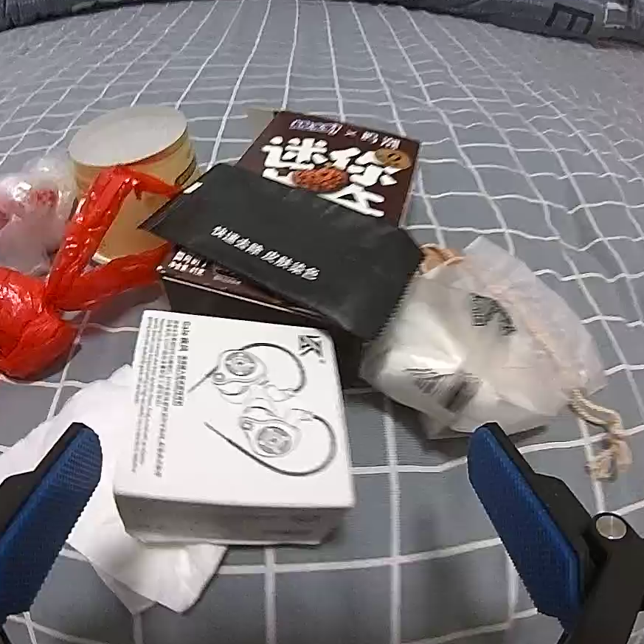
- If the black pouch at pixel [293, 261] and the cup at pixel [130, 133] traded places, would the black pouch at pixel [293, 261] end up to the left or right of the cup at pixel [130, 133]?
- left
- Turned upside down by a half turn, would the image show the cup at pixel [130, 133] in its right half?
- yes
